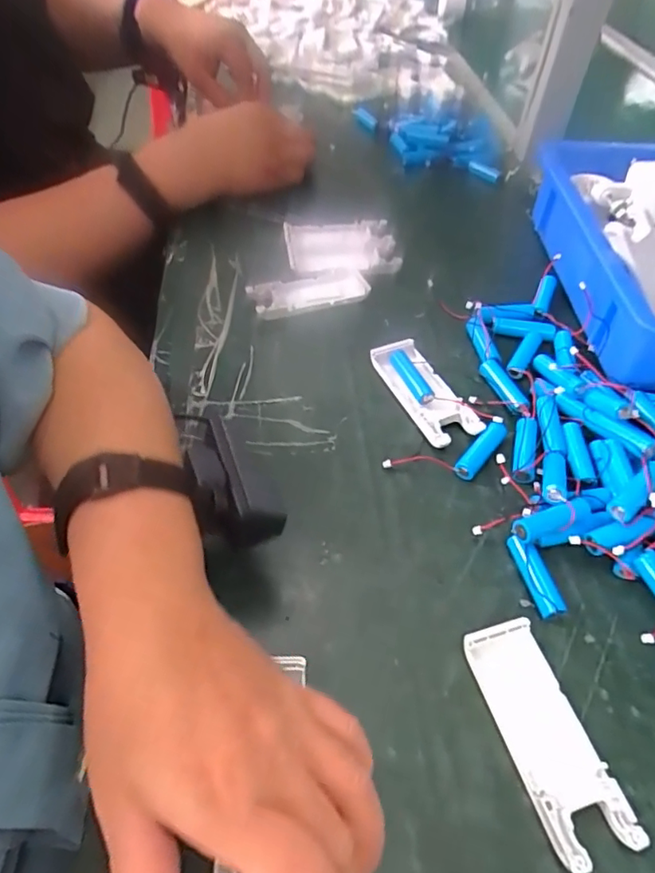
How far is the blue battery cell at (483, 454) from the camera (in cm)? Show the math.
Opposite edges: (504, 423), (459, 477)
True size ≈ 4.9 cm
Size in pixels = √((504 - 459)² + (477 - 423)²) = 70 px
Focal length ≈ 550 px
Distance from the camera = focal length · true size / size in pixels = 550 · 4.9 / 70 = 38.5 cm
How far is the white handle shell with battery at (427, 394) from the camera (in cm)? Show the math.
Opposite edges: (394, 343), (474, 436)
True size ≈ 9.3 cm
Size in pixels = √((474 - 394)² + (436 - 343)²) = 123 px
Distance from the camera = focal length · true size / size in pixels = 550 · 9.3 / 123 = 41.6 cm
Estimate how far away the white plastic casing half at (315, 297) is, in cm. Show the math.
Opposite edges: (254, 304), (369, 284)
True size ≈ 10.5 cm
Size in pixels = √((369 - 254)² + (304 - 284)²) = 117 px
Distance from the camera = focal length · true size / size in pixels = 550 · 10.5 / 117 = 49.4 cm
